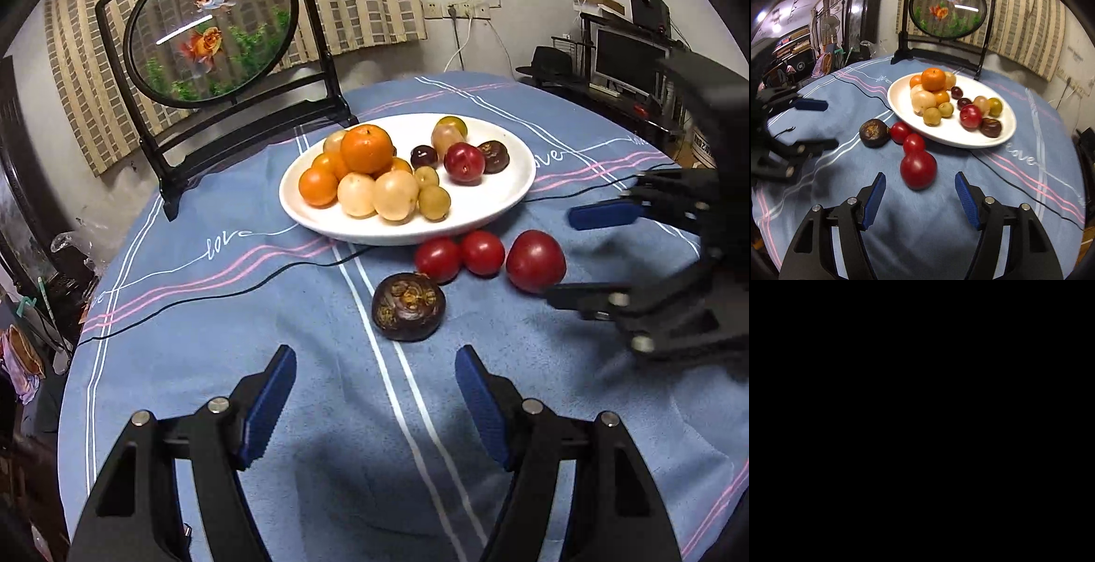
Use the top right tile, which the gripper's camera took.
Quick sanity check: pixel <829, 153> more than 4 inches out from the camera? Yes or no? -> yes
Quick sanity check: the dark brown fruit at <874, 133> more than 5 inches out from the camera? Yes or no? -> yes
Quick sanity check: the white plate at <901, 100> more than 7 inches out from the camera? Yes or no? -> yes
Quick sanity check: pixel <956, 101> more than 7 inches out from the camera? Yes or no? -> yes
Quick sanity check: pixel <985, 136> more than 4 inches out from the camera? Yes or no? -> yes
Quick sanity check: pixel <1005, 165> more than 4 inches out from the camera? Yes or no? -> yes
